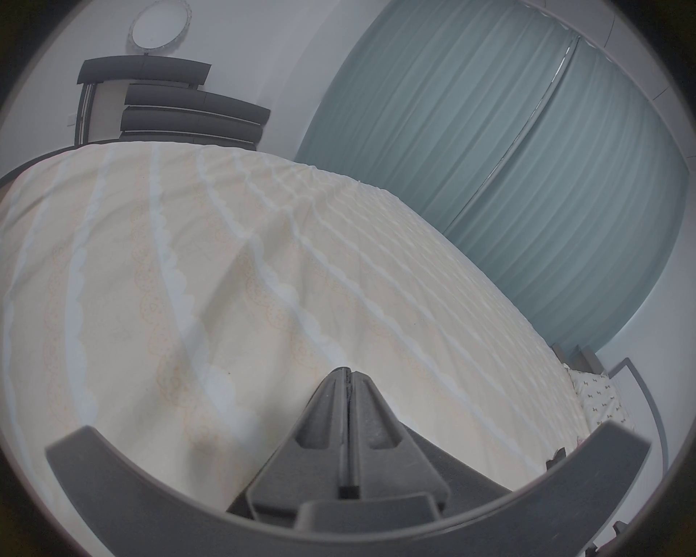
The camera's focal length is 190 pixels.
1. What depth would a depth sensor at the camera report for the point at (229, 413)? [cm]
Around 7.4 centimetres
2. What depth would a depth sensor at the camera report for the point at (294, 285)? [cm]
Around 16.2 centimetres
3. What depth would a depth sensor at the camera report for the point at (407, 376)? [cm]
Around 15.1 centimetres
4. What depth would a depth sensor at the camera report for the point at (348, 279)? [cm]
Around 21.1 centimetres
